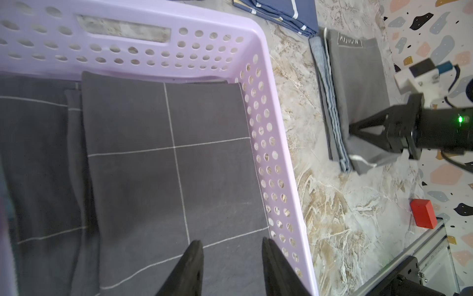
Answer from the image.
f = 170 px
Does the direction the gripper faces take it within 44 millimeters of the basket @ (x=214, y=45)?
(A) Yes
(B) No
(B)
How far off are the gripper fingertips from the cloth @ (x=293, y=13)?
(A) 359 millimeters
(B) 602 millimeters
(A)
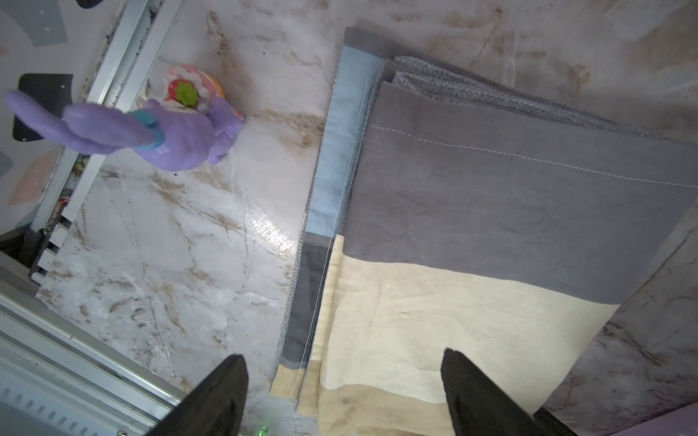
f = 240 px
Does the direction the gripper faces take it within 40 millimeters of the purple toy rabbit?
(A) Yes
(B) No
(B)
